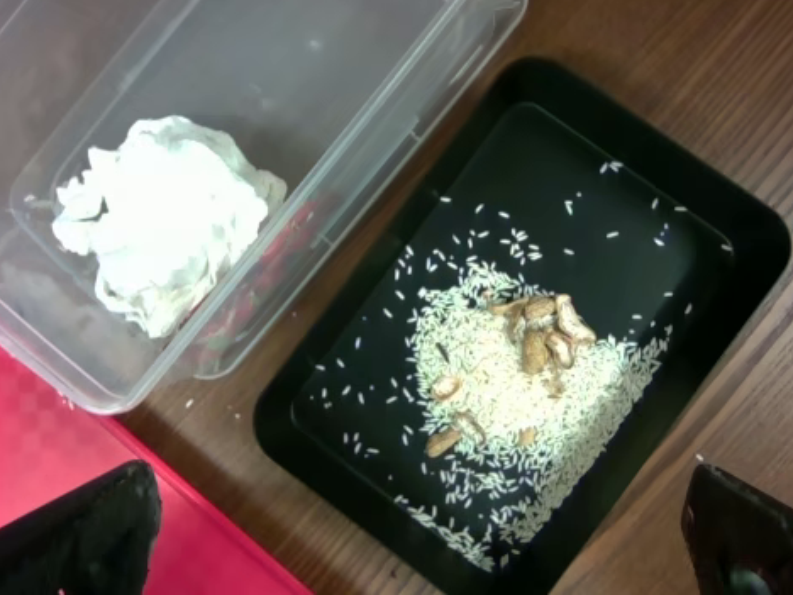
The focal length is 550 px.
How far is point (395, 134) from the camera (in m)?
0.316
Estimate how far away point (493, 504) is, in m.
0.326
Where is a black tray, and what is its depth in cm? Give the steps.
Position in the image: (548, 129)
Opposite edges: (374, 534), (668, 140)
Size in the image = √((668 − 374)² + (534 − 140)²) = 492 px
Physical size ≈ 27.2 cm
Distance = focal length × physical size ÷ size in the image = 550 × 27.2 ÷ 492 = 30.4 cm
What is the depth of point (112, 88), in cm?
35.3
